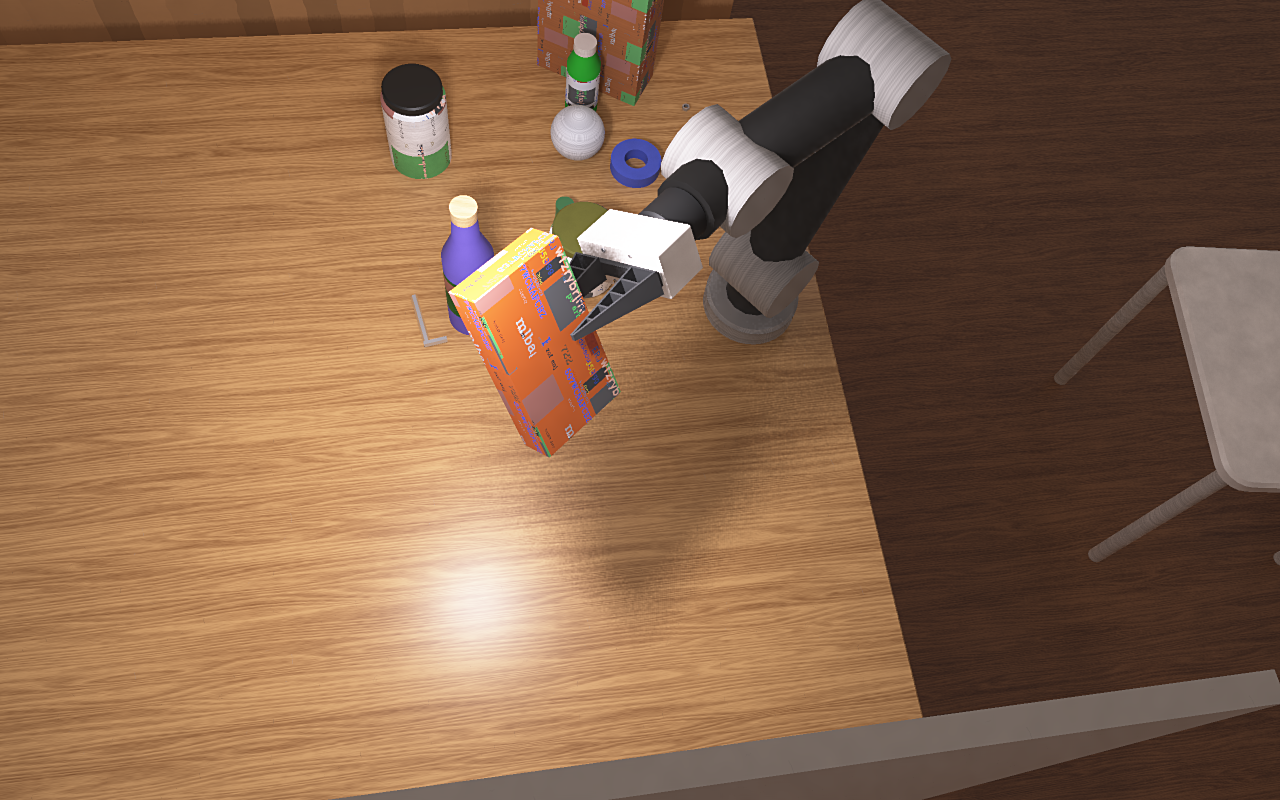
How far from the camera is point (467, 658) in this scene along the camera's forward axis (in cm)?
116.7

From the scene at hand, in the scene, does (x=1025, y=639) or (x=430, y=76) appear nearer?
(x=430, y=76)

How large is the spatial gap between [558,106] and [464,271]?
1.338 feet

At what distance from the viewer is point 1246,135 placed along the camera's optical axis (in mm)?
2568

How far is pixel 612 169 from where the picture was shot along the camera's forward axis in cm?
145.2

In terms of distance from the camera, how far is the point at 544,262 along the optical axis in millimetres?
896

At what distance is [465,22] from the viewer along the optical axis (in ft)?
5.61

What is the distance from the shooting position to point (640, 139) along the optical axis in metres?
1.47

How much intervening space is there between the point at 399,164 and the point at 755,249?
0.49 metres

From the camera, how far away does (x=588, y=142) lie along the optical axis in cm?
141.4

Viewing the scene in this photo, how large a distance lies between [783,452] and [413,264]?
527mm

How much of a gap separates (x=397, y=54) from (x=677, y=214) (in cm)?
70.8

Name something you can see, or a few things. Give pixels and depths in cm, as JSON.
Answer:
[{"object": "box", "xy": [536, 340], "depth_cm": 91.6}, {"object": "hex key", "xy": [423, 326], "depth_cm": 132.6}]

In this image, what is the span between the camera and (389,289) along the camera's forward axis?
135.2 cm

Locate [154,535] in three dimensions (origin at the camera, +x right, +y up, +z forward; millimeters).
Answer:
(-541, -151, 1191)

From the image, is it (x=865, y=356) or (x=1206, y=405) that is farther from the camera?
(x=865, y=356)

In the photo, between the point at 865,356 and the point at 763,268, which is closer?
the point at 763,268

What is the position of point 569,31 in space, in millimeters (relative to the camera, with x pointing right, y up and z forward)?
(-95, 497, 1444)
